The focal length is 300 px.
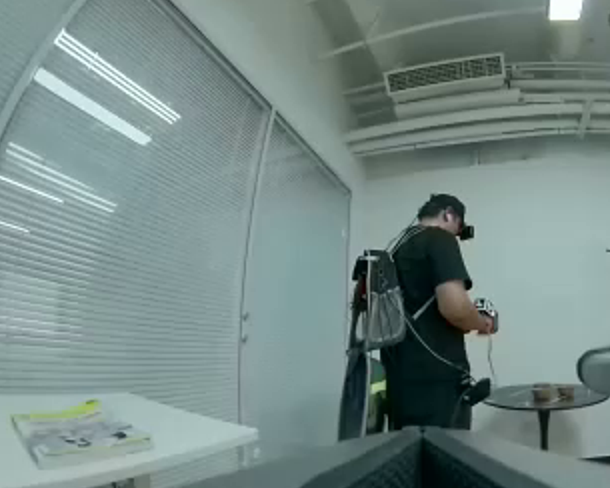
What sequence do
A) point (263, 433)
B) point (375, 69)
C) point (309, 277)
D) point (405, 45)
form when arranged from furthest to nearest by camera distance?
point (375, 69)
point (405, 45)
point (309, 277)
point (263, 433)

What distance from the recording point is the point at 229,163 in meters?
1.478

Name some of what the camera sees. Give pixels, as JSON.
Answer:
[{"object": "book", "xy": [81, 429]}]

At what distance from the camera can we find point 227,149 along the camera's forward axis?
58.00 inches

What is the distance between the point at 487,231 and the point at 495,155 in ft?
2.453

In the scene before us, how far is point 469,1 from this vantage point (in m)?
1.666

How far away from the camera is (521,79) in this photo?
69.56 inches

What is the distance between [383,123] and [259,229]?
1.719 m

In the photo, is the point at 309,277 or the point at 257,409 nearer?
the point at 257,409

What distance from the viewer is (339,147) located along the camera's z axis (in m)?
2.421

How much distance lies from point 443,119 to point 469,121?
20.0 centimetres

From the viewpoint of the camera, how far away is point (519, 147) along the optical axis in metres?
2.121

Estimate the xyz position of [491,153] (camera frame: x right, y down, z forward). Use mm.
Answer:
(1542, -846, 2233)

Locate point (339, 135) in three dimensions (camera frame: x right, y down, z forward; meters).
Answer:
(0.242, -0.885, 2.430)

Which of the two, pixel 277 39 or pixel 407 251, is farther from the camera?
pixel 277 39

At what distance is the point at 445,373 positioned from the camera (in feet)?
2.849

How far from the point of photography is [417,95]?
2062mm

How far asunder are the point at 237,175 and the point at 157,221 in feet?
1.580
